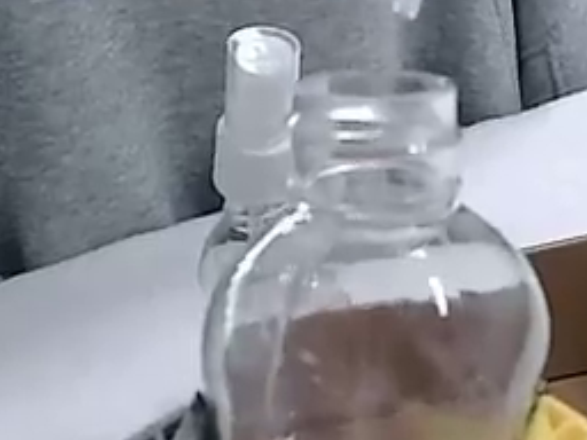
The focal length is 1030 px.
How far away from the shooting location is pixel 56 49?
0.441 metres

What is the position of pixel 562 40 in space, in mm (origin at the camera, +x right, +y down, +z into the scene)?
(146, -97, 557)

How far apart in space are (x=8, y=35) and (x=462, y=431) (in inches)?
14.04

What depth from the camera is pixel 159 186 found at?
19.33 inches

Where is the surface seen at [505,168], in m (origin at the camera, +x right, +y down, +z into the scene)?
(0.104, -0.025, 0.502)

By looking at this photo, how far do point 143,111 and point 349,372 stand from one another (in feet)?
1.206

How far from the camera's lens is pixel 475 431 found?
0.120 meters

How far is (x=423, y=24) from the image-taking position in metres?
0.531

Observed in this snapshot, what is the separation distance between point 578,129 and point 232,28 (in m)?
0.186

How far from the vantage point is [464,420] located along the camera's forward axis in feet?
0.392

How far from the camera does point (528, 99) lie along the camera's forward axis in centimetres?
56.8

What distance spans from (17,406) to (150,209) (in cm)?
12.7

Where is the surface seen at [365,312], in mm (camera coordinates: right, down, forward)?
(8, 11, 118)

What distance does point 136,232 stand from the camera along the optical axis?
494 millimetres

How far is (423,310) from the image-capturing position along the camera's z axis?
118mm

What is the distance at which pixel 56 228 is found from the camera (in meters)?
0.479
